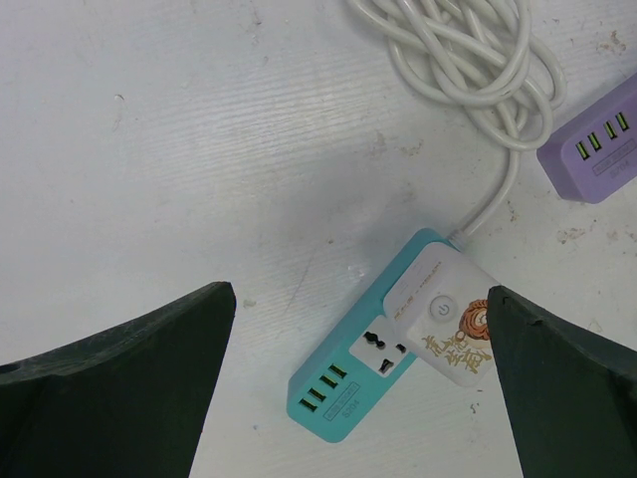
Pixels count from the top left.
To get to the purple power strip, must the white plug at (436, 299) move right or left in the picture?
Right

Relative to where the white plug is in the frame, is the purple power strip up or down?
Up

